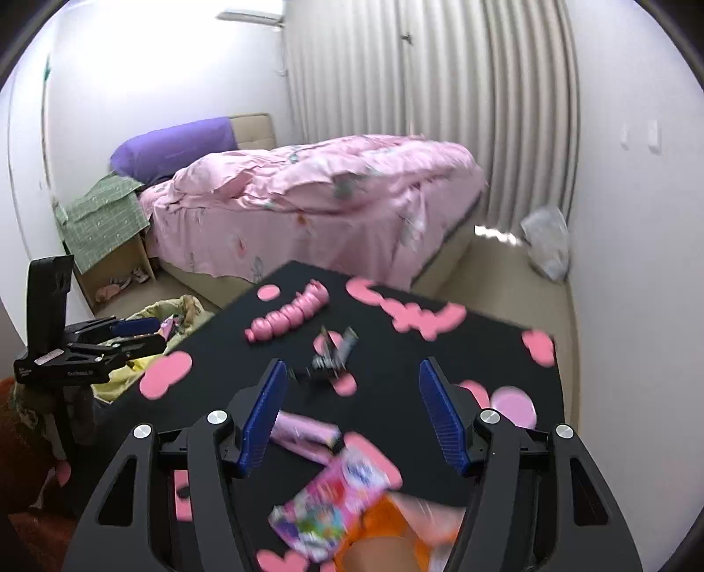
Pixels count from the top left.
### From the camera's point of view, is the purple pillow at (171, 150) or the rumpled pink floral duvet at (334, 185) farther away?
purple pillow

